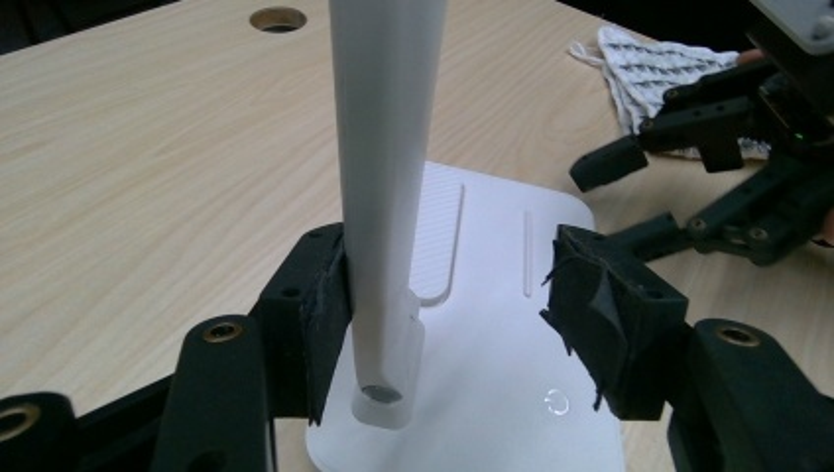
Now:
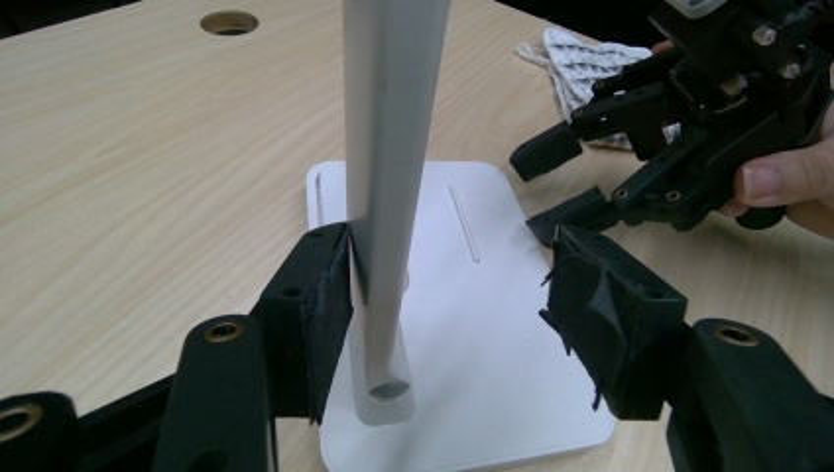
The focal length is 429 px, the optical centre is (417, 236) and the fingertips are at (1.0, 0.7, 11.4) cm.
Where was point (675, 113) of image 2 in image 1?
[761, 131]
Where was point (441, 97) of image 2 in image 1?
[491, 100]
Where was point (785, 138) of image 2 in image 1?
out of view
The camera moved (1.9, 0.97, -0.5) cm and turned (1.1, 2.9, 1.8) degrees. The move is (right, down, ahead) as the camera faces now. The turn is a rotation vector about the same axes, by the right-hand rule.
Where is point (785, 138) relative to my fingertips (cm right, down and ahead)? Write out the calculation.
Same point in image 1: out of view, so can't triangulate
Estimated depth ≈ 17.6 cm
Right of the camera ≈ 15.3 cm
Down from the camera ≈ -4.1 cm
From the fingertips = (right, down, depth) − fingertips = (15.3, -4.1, 17.6) − (1.0, 0.7, 11.4) = (14.3, -4.8, 6.2) cm
Between the fingers? no
